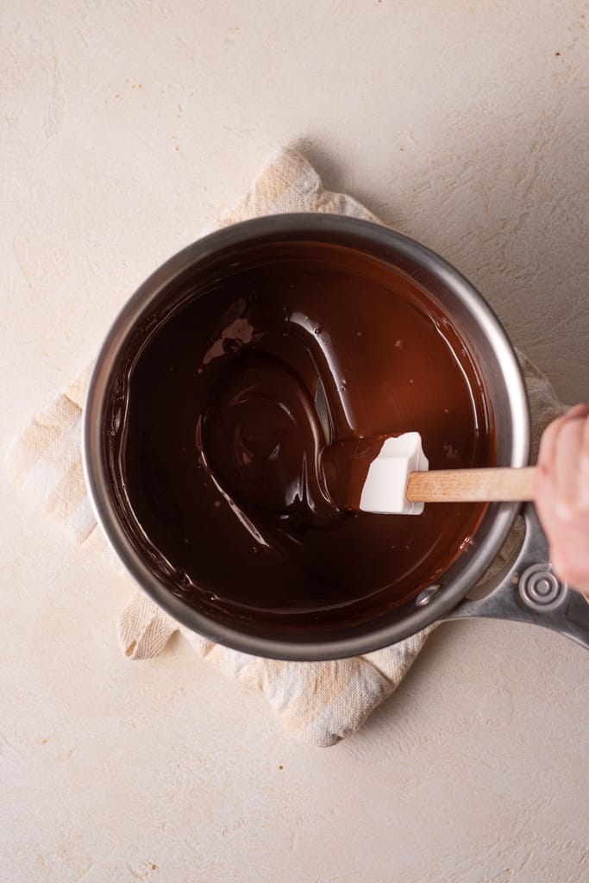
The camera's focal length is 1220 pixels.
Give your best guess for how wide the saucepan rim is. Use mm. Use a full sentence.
The real-world width of the saucepan rim is close to 190 millimeters.
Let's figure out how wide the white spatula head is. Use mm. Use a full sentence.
A gripper closing on the white spatula head needs an opening of about 38 millimeters.
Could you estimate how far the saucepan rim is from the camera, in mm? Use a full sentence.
Relative to the camera, the saucepan rim sits at a depth of 539 millimeters.
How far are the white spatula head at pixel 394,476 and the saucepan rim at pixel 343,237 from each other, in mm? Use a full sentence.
The estimated distance from the saucepan rim at pixel 343,237 to the white spatula head at pixel 394,476 is 107 millimeters.
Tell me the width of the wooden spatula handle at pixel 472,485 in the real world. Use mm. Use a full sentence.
The real-world width of the wooden spatula handle at pixel 472,485 is close to 13 millimeters.
